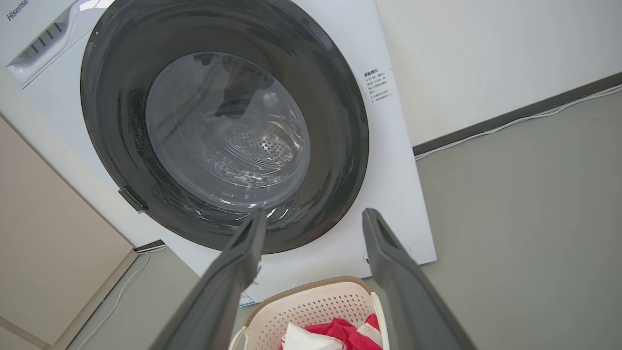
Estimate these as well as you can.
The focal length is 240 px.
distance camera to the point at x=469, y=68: 37.0 inches
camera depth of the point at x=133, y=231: 57.9 inches
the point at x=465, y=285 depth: 21.7 inches
